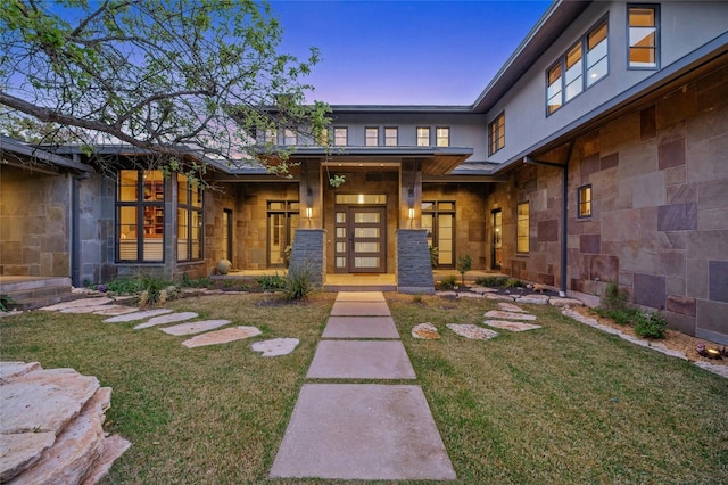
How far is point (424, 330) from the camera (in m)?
4.184
